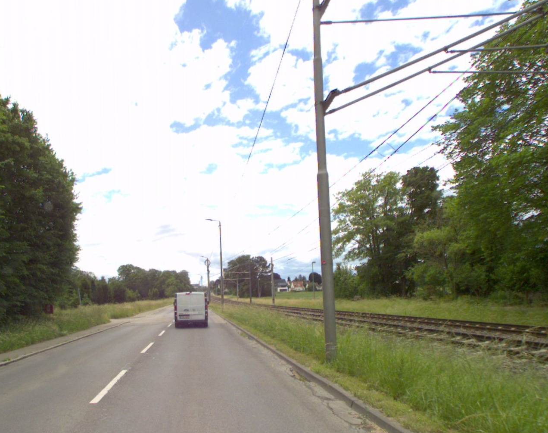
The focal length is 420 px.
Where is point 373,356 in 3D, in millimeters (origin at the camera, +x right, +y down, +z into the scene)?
(1644, 2348, 7256)

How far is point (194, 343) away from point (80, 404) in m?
8.65

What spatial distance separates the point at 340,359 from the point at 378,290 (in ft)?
149

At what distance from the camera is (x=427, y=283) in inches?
1571

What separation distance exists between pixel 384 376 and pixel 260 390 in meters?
1.94

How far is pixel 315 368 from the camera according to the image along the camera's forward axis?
7938mm

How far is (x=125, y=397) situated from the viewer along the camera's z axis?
19.5 ft

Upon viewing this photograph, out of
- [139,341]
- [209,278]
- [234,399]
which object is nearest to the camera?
[234,399]

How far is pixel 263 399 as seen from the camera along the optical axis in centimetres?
607

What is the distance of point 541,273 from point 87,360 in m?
27.7

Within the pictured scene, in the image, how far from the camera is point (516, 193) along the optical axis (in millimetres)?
27102

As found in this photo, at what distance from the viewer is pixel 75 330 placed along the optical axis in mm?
21396

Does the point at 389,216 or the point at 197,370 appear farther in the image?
the point at 389,216

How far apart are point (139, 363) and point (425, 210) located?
154 feet

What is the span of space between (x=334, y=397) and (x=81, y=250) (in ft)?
91.9

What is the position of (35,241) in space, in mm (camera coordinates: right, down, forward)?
(-13100, 1181, 21101)

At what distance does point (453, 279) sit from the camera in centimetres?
3718

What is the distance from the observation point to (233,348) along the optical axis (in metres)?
12.3

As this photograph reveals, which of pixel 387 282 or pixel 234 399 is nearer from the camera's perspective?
pixel 234 399

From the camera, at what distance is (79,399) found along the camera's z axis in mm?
5745

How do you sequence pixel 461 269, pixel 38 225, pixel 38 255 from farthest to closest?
pixel 461 269 → pixel 38 225 → pixel 38 255

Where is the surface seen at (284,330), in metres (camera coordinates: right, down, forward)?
(0.27, 3.43, 12.67)

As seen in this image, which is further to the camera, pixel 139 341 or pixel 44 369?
pixel 139 341
